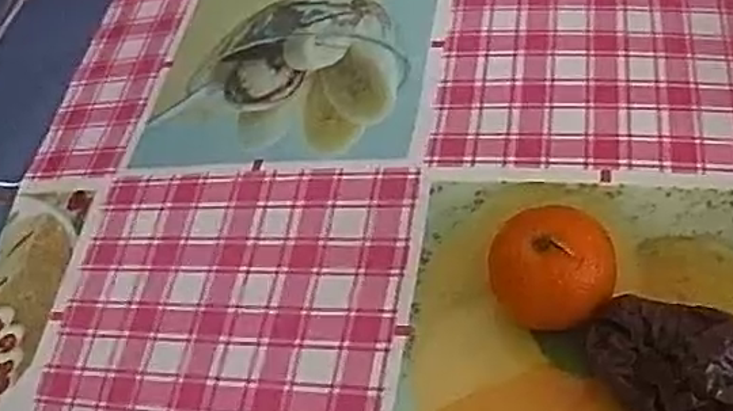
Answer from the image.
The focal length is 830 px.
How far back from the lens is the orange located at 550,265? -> 22.0 centimetres
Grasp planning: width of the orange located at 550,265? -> 3.5 centimetres
